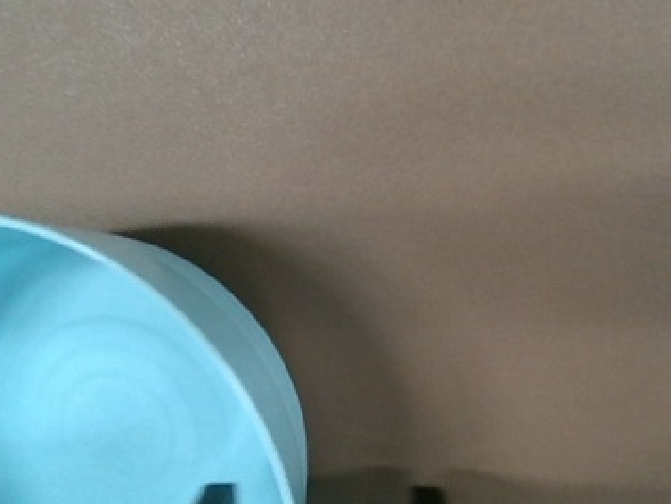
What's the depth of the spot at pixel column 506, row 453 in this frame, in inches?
6.4 in
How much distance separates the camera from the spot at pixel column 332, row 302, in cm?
16.5 cm
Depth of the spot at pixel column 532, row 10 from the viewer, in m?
0.144 m
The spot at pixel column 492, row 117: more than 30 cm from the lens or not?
No
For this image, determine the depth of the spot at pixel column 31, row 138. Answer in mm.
175 mm
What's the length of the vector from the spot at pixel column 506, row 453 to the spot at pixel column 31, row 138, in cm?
13.2 cm
